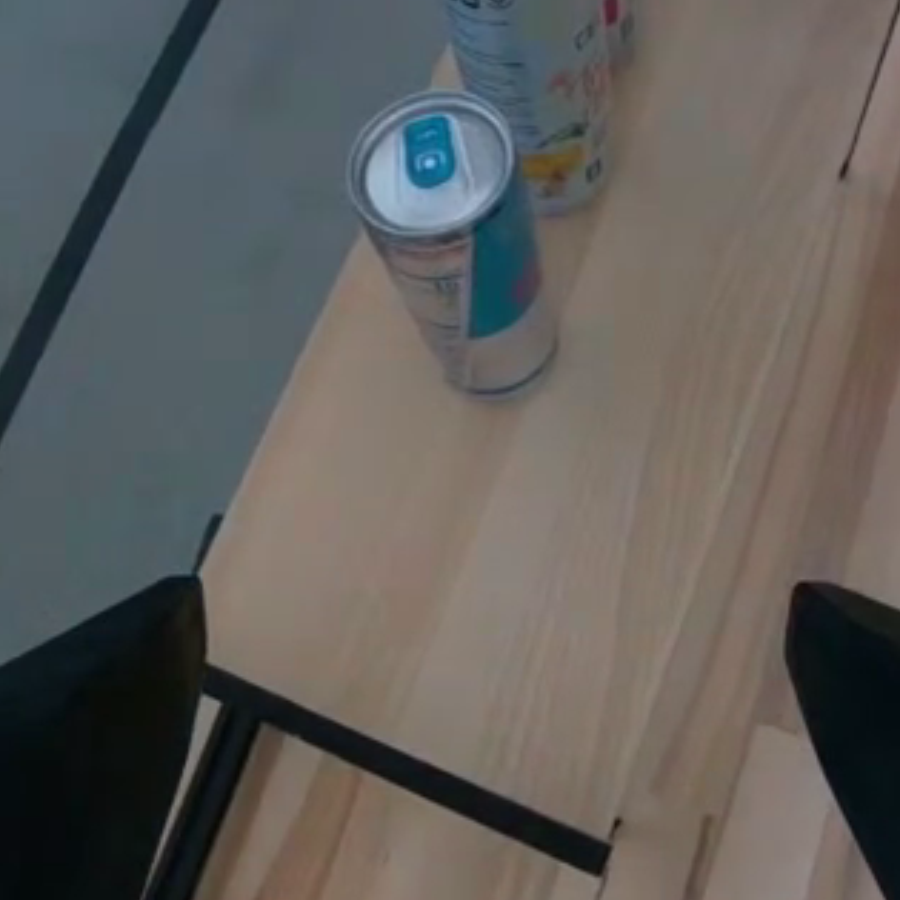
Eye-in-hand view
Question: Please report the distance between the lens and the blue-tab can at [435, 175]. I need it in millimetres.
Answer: 276mm or so.

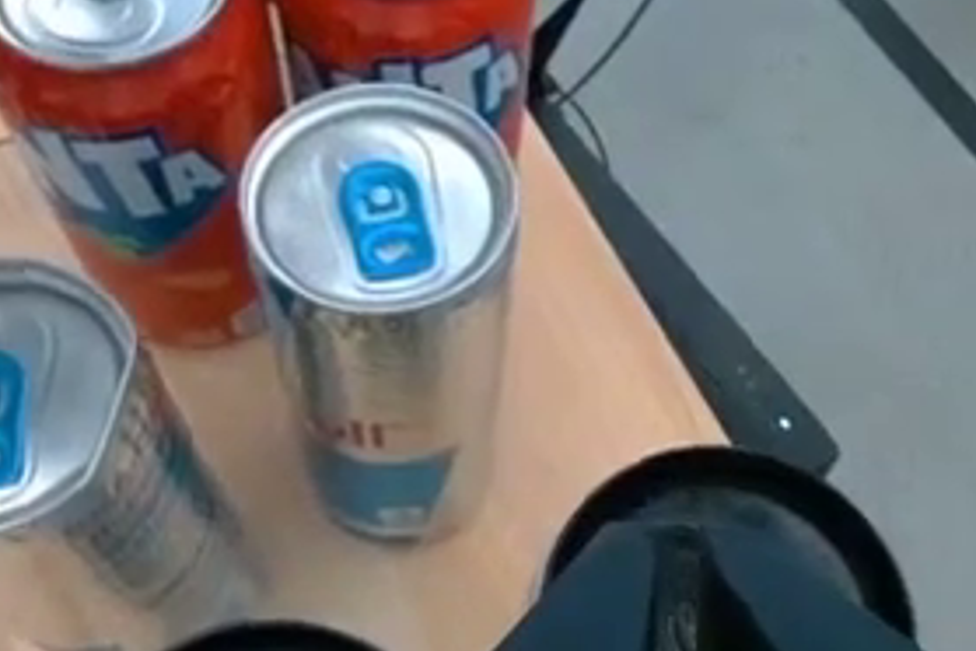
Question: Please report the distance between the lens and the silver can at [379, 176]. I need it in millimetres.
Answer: 216mm or so.

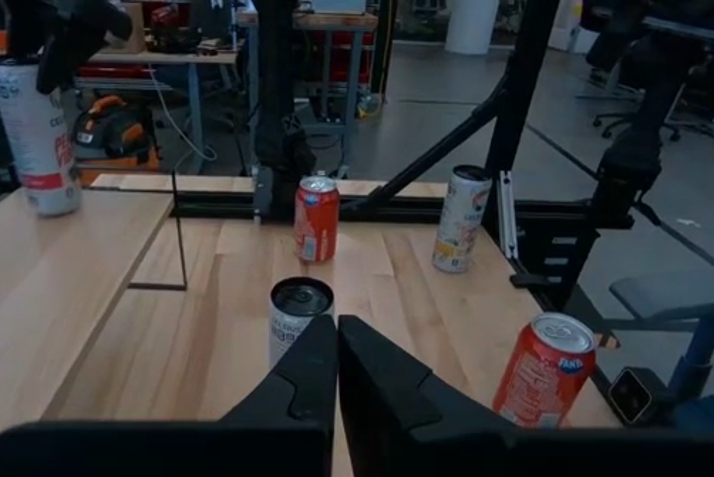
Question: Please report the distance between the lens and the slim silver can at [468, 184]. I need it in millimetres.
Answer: 633mm or so.

